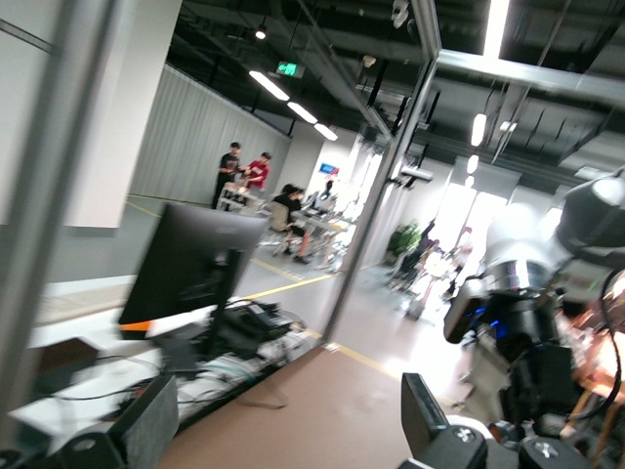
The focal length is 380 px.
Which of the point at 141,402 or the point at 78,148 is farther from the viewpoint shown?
the point at 78,148

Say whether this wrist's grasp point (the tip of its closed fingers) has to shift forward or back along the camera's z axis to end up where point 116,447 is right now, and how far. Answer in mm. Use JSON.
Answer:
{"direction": "back", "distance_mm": 57}

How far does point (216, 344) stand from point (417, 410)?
1.044 metres

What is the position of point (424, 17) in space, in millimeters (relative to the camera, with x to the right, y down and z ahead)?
(312, -636, 1077)

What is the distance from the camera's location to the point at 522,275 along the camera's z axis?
1.258 ft

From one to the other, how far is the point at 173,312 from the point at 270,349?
0.391 metres

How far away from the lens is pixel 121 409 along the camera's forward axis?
724 millimetres

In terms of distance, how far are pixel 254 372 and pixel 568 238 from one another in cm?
89.6

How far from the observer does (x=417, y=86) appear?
1316 millimetres

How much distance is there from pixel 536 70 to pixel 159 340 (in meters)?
1.389

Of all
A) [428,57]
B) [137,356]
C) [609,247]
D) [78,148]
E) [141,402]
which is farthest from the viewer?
[428,57]

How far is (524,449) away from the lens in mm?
96

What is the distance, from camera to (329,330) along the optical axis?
1447mm

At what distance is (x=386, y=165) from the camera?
1.359 m

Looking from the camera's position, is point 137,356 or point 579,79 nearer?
point 137,356

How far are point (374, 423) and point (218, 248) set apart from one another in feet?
2.140

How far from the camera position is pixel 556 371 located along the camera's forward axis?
32.5cm

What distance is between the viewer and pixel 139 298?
855 millimetres

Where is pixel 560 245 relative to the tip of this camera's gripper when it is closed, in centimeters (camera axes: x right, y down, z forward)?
(27.7, -5.5, 24.4)

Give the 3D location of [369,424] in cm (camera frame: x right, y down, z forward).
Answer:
(14.8, 50.8, 102.9)

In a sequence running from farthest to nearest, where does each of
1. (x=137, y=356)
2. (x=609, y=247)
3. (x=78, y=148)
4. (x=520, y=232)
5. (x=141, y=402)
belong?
(x=137, y=356) > (x=78, y=148) > (x=520, y=232) > (x=609, y=247) > (x=141, y=402)

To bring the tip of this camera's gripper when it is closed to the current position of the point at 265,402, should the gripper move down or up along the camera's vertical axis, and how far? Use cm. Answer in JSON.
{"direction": "down", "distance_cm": 35.8}

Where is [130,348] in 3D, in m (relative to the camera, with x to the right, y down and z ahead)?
(-0.463, 0.274, 0.939)

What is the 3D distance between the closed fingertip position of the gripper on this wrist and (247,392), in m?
0.907

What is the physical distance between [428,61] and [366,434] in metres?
1.191

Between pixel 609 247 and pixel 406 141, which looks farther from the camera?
pixel 406 141

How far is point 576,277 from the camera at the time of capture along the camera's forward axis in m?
0.405
